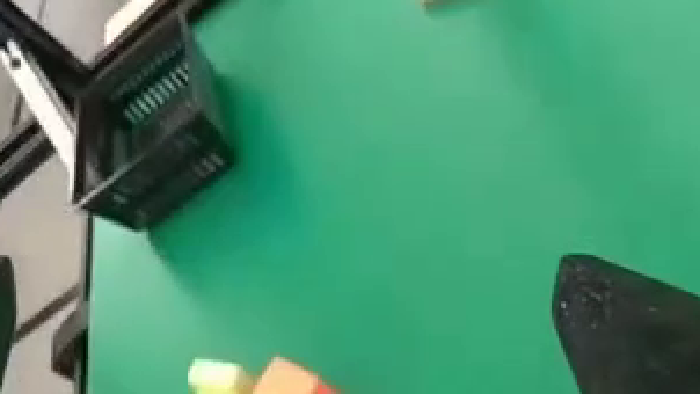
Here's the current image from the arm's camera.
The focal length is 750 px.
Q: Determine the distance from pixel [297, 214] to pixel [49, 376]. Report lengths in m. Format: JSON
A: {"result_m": 0.217}
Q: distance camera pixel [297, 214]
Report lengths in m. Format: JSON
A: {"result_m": 0.405}
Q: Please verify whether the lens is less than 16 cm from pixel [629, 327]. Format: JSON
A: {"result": true}
